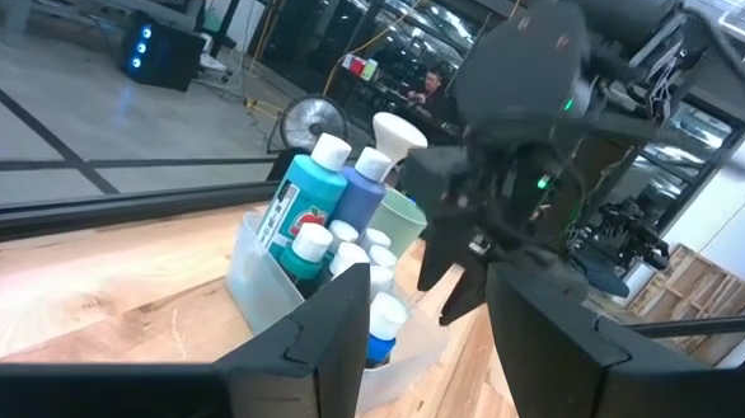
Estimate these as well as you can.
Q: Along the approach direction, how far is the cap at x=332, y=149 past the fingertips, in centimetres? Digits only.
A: 23.5
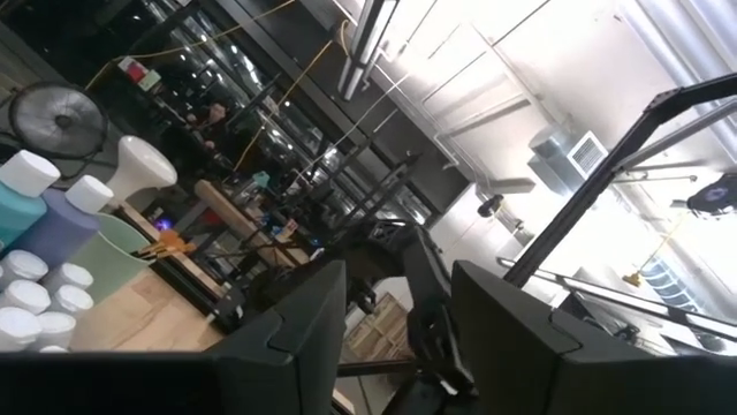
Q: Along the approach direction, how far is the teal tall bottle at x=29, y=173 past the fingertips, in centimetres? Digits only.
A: 15.8
